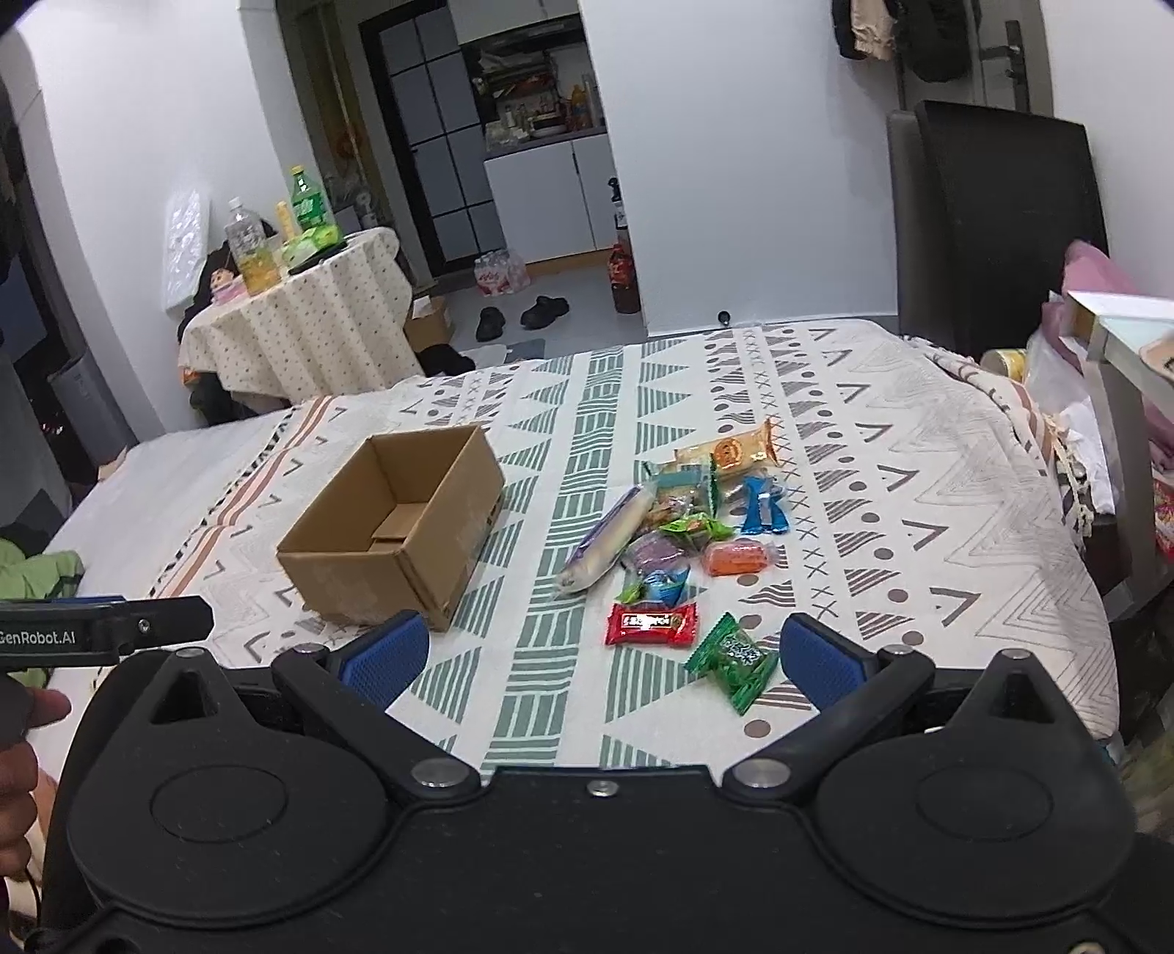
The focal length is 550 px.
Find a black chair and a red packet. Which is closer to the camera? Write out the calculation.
Black chair: pixel (989, 220), depth ≈ 58.2 cm
Red packet: pixel (649, 623), depth ≈ 41.0 cm
Comparison: 41.0 < 58.2
Closer: red packet
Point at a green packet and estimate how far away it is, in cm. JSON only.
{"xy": [735, 657], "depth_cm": 35.1}
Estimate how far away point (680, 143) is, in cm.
140.1
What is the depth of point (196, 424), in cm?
157.9
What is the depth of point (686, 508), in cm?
48.6
